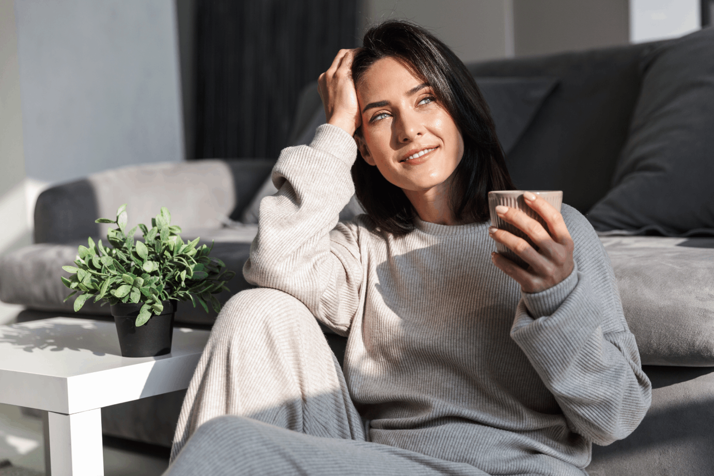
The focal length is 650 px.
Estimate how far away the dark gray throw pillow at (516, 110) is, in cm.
184.0
